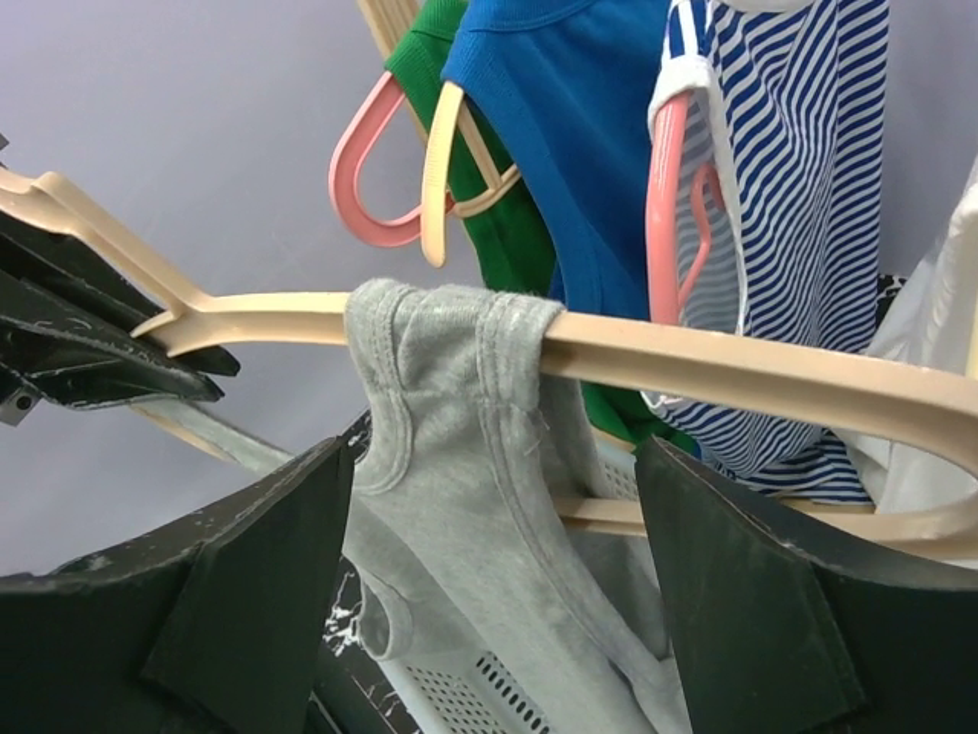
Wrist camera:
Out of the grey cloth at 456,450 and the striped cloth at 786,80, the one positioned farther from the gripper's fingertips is the striped cloth.
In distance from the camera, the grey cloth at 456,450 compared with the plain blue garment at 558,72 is closer.
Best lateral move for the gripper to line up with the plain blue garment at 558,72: right.
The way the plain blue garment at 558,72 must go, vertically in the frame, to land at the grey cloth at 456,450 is down.
